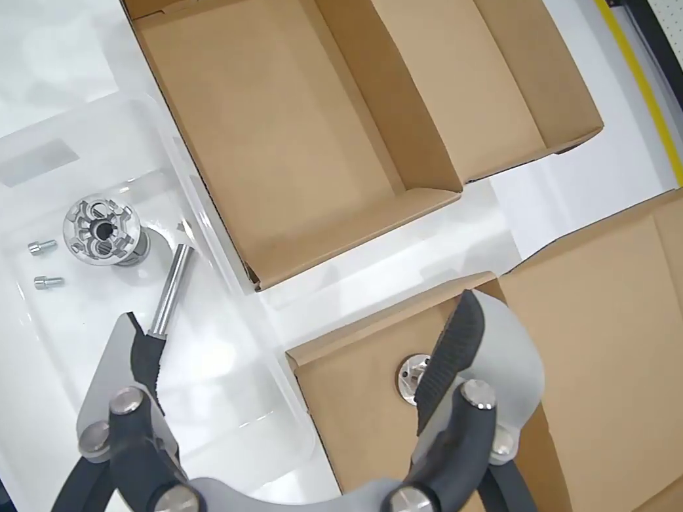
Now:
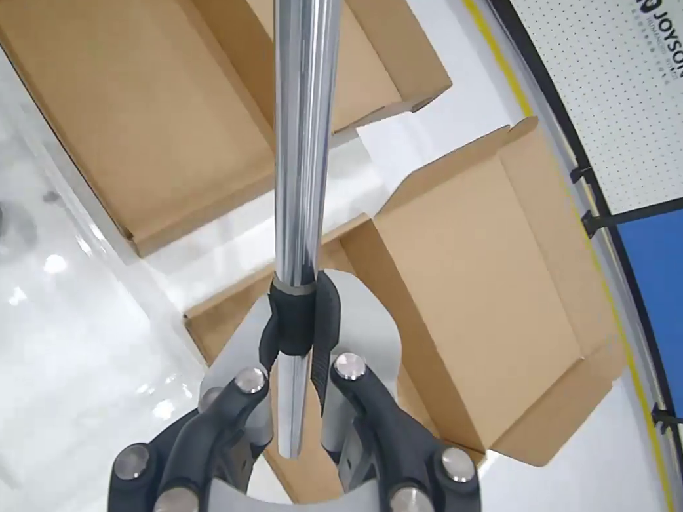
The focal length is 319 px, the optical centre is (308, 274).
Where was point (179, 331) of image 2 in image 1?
[285, 370]
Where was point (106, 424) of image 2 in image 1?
[209, 446]
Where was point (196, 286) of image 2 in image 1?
[304, 325]
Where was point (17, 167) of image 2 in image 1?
[161, 195]
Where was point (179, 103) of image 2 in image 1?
[309, 139]
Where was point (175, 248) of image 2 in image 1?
[289, 285]
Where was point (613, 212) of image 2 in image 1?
out of view
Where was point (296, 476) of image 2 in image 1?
out of view
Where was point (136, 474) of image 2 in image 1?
on the gripper
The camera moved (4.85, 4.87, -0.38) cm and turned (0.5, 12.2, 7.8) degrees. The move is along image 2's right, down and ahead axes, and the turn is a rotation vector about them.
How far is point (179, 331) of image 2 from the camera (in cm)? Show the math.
In image 1: (285, 370)
Lens distortion: small
Corrected for the turn = (285, 370) rotated by (-0.5, -12.2, -7.8) degrees = (229, 383)
Disparity in y = 383 − 331 = 52 px
Pixels from centre = 383 − 274 = 109 px
Depth = (focal length × move down − pixels from centre × move ahead) ÷ disparity = (319 × 4.87 − 109 × (-0.38)) ÷ 52 = (1553.53 − (-41.42)) ÷ 52 = 1594.95 ÷ 52 = 30.7 cm
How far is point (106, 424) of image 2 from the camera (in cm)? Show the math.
In image 1: (209, 446)
Lens distortion: small
Corrected for the turn = (209, 446) rotated by (-0.5, -12.2, -7.8) degrees = (155, 483)
Disparity in y = 483 − 424 = 59 px
Pixels from centre = 483 − 274 = 209 px
Depth = (focal length × move down − pixels from centre × move ahead) ÷ disparity = (319 × 4.87 − 209 × (-0.38)) ÷ 59 = (1553.53 − (-79.42)) ÷ 59 = 1632.95 ÷ 59 = 27.7 cm
